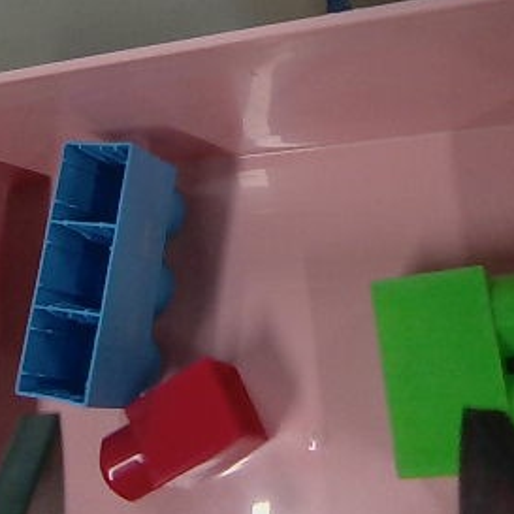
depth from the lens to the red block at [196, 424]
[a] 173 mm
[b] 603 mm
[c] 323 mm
c
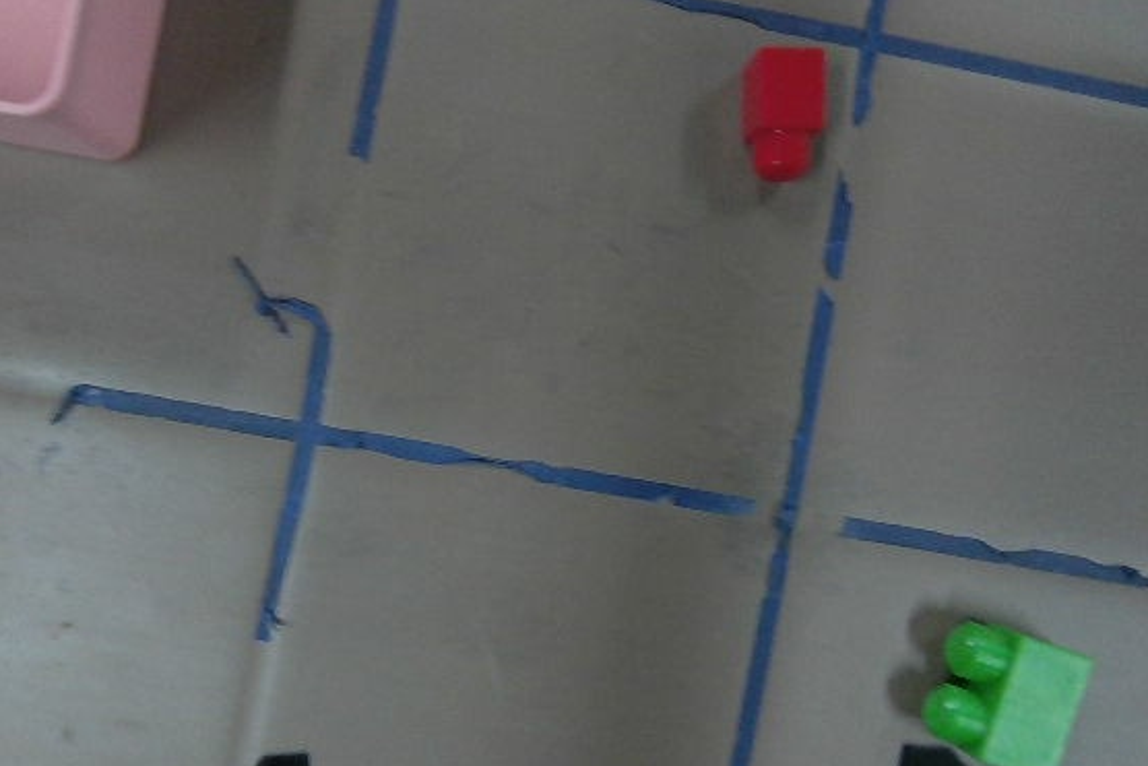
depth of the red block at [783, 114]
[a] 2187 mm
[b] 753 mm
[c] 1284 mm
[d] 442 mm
d
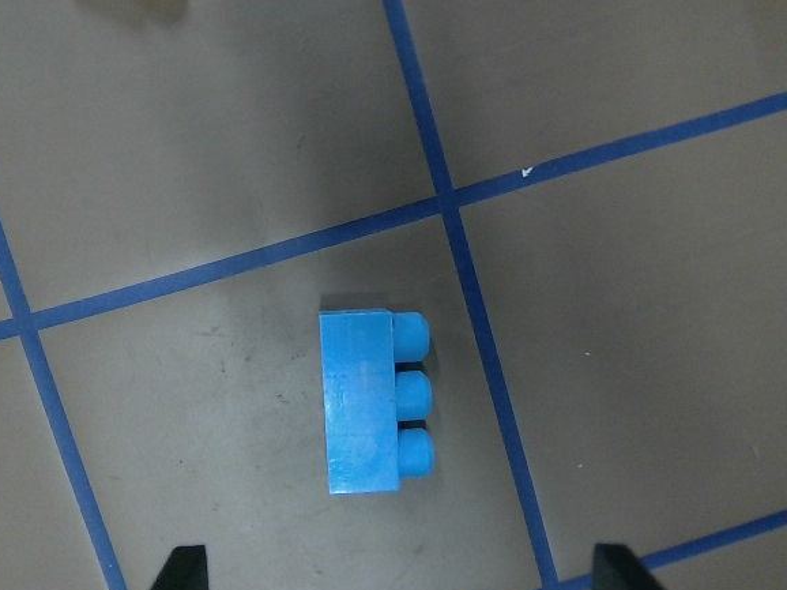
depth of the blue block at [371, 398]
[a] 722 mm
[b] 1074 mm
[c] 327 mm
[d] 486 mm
c
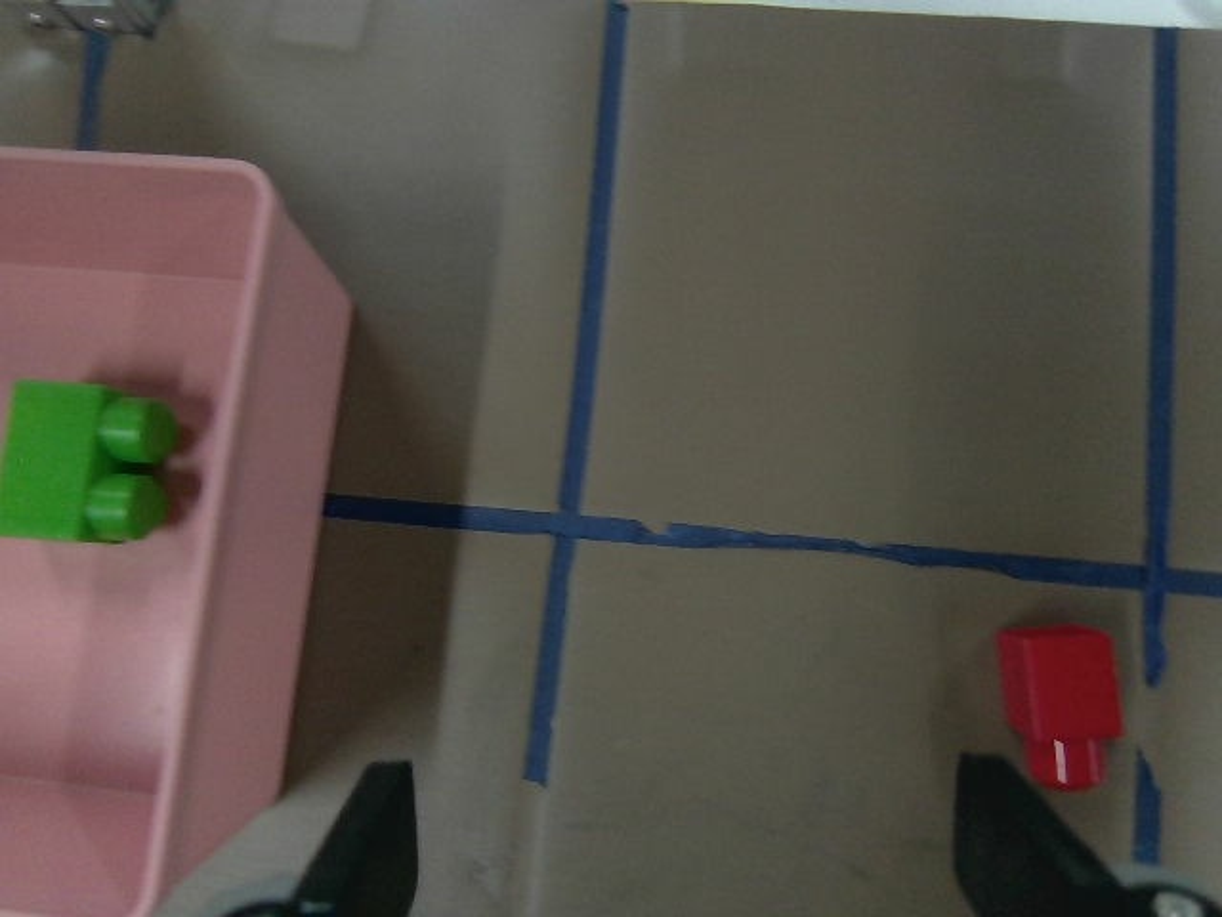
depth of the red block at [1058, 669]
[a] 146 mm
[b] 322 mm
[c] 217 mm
b
